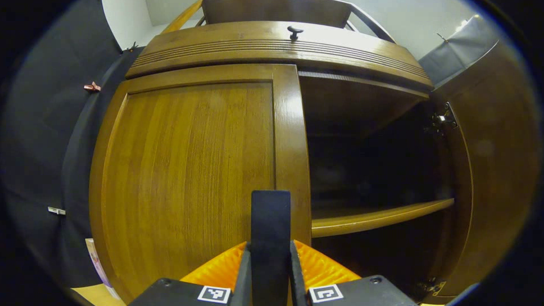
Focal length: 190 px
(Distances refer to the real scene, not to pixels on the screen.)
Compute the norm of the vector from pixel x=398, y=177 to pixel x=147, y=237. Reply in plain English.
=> They're about 49.8 cm apart.
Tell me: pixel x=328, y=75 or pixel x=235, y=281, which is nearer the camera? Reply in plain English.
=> Pixel x=235, y=281 is in front.
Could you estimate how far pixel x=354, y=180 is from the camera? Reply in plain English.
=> Pixel x=354, y=180 sits about 51.1 cm away.
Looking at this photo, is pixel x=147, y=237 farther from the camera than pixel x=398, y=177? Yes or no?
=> no
